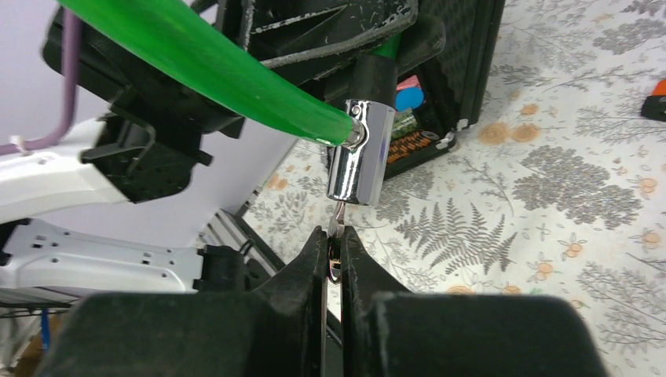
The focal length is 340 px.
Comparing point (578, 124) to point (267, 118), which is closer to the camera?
point (267, 118)

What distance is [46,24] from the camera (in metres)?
0.51

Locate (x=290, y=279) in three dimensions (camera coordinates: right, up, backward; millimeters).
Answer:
(-12, -22, -88)

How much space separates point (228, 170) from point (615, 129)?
2.224 ft

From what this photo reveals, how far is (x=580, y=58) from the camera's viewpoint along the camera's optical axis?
45.0cm

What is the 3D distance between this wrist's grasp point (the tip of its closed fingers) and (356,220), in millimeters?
388

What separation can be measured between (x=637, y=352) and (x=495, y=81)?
0.38 meters

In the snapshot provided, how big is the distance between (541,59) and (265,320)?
0.58m

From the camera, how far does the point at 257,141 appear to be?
778 mm

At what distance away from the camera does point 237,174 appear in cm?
78.1

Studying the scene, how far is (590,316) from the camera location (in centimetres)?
31.7

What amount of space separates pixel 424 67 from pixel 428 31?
46.5 centimetres

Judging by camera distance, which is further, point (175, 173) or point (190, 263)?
point (190, 263)

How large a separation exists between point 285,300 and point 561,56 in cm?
55.6

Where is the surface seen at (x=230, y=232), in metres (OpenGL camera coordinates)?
(-0.223, -0.085, -0.715)

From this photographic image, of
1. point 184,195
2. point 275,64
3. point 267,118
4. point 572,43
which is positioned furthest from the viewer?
point 184,195

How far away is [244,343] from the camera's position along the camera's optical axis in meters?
0.03

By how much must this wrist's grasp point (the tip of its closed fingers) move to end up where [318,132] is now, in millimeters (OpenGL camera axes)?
(-4, 36, 51)

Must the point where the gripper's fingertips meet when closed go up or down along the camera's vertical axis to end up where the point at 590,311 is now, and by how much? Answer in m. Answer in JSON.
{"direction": "down", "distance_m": 0.094}

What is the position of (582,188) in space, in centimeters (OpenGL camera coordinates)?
(27.3, 0.4, -37.3)

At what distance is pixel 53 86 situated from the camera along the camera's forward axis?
53.6 cm

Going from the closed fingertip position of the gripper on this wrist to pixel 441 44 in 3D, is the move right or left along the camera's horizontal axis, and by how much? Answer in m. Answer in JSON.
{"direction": "right", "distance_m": 0.041}

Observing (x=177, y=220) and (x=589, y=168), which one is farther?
(x=177, y=220)

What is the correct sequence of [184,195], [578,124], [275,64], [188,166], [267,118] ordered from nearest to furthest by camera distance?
[267,118] < [275,64] < [188,166] < [578,124] < [184,195]

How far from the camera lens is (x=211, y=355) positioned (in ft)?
0.10

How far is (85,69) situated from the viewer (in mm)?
209

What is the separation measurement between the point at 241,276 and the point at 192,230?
0.35 m
